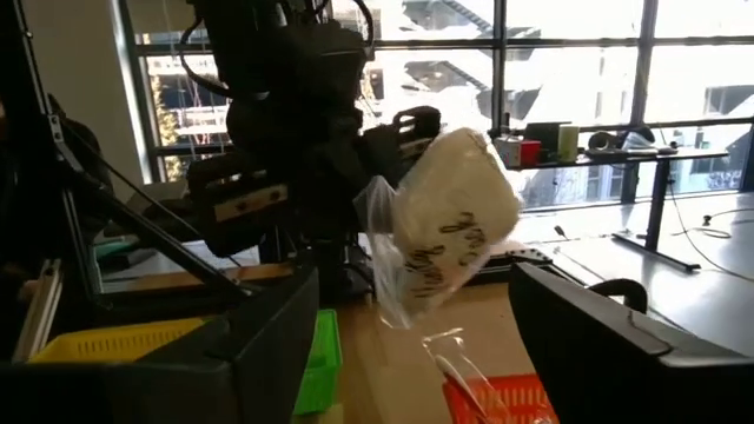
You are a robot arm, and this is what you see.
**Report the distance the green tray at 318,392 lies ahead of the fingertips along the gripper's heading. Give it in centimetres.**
About 18.1 cm

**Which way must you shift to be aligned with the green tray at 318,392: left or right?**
Left

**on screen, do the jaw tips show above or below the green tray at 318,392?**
Above

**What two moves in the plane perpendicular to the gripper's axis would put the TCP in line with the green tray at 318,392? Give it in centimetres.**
Left by 7.3 cm / down by 23.3 cm

